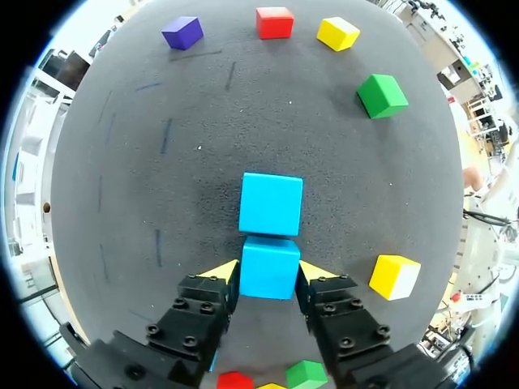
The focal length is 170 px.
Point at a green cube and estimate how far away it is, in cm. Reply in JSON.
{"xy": [383, 97], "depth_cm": 9.0}
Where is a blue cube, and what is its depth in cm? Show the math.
Pixel: (271, 198)
Opposite edges: (241, 201), (301, 207)
Apparent span = √((301 − 241)² + (207 − 201)²) = 60 px
Actual span ≈ 3.0 cm
Depth = focal length × actual span / apparent span = 170 × 3.0 / 60 = 8.5 cm
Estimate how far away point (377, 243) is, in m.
0.116
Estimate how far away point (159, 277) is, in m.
0.109
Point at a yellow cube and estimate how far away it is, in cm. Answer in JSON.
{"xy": [395, 273], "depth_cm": 8.9}
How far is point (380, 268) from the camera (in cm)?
10.8
